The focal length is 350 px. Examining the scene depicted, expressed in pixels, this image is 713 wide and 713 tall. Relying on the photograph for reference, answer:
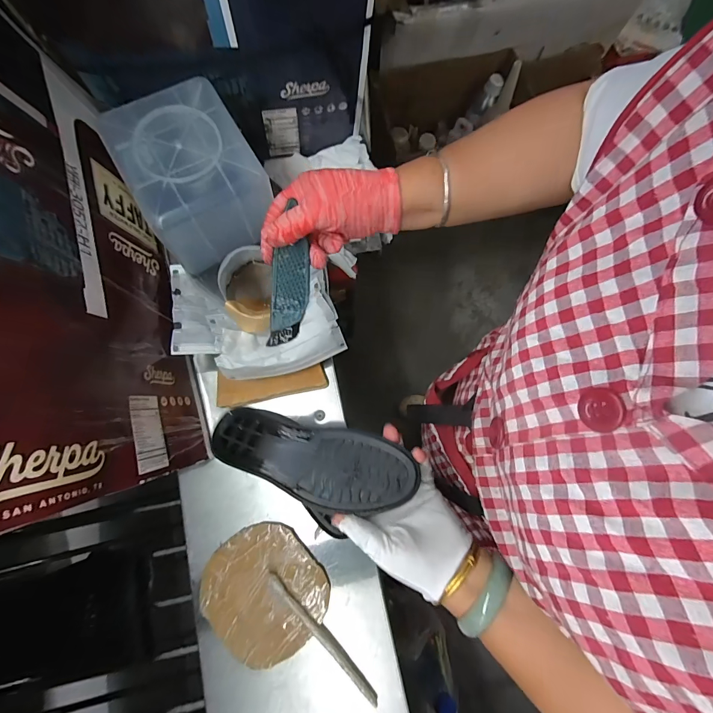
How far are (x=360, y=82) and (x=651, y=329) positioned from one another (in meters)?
0.450

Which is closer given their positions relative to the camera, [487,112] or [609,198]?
[609,198]

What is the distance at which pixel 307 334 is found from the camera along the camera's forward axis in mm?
467

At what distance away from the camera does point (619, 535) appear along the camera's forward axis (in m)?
0.166

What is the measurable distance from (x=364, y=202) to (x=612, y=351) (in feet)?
0.713

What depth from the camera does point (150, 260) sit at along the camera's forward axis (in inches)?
18.24

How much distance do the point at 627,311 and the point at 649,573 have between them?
0.422 ft

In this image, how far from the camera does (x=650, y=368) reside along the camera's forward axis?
17.9 cm

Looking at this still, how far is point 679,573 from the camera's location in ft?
0.490

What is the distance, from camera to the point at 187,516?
479mm

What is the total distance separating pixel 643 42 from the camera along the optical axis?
112.3cm

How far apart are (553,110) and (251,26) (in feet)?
1.010

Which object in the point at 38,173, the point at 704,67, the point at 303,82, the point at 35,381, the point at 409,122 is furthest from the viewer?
the point at 409,122

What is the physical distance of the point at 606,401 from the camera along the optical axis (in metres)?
0.184

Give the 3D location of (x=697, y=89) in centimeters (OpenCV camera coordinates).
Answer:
(17.6, -13.7, 17.9)

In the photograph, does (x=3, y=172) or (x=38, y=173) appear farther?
(x=38, y=173)

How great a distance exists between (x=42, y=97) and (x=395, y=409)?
108.3 centimetres

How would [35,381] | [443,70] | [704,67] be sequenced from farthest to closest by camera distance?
[443,70]
[35,381]
[704,67]

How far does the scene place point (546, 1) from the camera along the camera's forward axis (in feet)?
2.913

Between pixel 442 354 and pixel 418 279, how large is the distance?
0.970ft

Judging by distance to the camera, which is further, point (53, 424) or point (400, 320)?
point (400, 320)

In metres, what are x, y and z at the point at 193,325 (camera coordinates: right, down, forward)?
(-0.217, -0.041, 0.463)

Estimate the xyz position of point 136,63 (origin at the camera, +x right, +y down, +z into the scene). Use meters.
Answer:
(-0.237, -0.315, 0.373)
